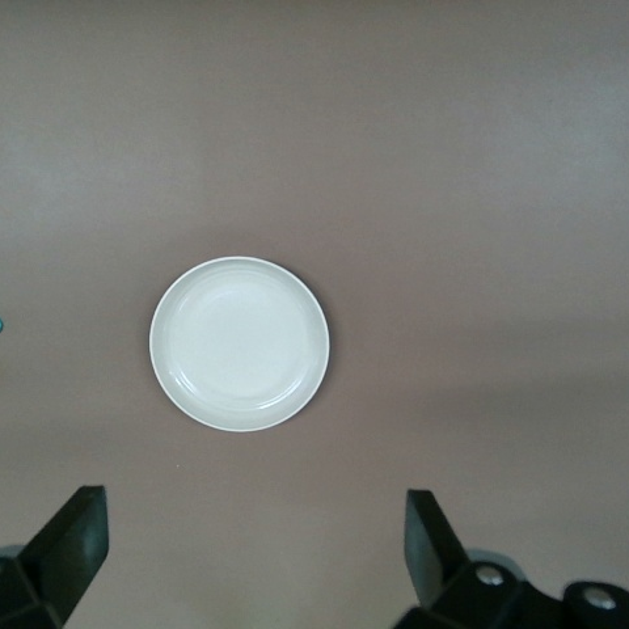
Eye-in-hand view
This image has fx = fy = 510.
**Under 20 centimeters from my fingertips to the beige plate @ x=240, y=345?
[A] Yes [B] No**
[B] No

